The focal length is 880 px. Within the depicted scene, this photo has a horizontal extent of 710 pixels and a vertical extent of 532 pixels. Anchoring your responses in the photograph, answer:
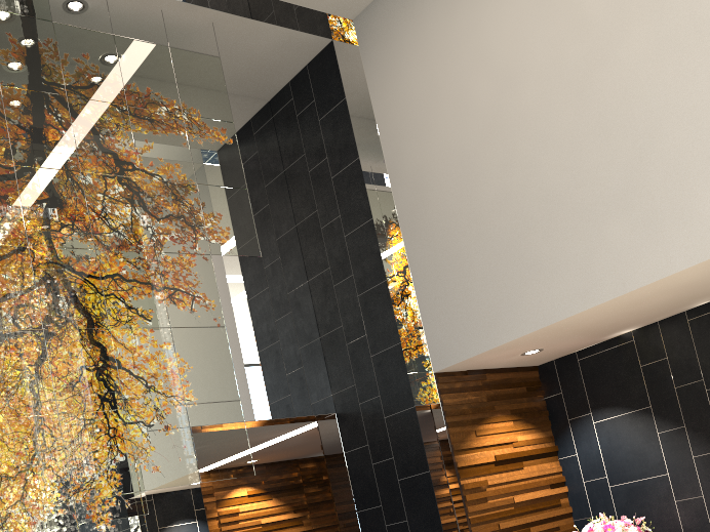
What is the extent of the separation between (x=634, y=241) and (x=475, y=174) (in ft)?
4.97

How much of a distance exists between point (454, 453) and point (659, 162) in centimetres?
271

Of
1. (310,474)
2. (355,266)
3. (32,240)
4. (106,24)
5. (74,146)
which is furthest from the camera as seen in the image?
(310,474)

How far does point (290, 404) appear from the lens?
7860mm

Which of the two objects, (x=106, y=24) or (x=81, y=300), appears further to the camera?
(x=106, y=24)

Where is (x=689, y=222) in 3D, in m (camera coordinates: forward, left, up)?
(5.50, -2.05, 0.25)

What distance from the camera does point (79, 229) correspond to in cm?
622

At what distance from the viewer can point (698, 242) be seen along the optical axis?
5.45 meters

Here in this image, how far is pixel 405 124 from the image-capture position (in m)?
7.53

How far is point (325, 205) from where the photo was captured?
833cm

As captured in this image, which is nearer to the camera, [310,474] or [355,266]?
[355,266]

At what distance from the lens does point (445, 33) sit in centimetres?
722

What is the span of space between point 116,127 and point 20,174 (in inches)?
34.5

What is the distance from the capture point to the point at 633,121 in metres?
5.86

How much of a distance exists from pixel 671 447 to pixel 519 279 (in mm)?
1912

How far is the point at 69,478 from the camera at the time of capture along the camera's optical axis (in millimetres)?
5485

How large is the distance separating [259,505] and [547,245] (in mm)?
5814

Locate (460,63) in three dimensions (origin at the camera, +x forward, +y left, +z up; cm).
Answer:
(708, -80, 150)

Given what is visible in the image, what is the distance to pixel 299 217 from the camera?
28.4 feet

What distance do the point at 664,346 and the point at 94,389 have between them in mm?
4340

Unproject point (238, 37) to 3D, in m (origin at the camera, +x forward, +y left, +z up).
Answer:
(7.98, 0.97, 1.88)

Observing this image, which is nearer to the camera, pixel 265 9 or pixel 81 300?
pixel 81 300

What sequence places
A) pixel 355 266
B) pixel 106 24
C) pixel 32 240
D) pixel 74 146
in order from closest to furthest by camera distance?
pixel 32 240 → pixel 74 146 → pixel 106 24 → pixel 355 266
